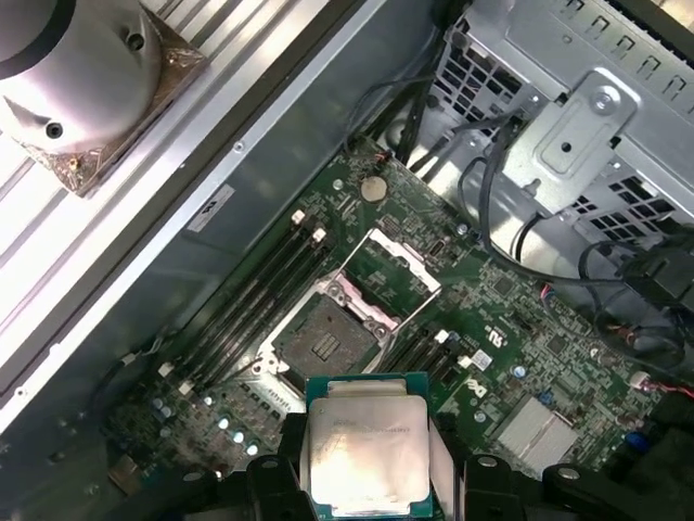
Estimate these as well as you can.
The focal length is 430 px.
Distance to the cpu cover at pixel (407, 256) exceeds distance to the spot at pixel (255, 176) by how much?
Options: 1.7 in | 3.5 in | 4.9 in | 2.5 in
3.5 in
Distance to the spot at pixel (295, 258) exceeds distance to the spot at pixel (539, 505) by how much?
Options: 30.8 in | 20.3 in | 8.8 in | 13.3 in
8.8 in
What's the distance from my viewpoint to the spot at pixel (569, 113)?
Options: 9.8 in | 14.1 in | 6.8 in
9.8 in
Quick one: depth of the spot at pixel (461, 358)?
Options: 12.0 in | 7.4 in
12.0 in
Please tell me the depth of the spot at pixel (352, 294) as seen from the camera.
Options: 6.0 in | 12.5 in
12.5 in
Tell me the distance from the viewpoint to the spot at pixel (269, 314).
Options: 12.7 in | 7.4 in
12.7 in
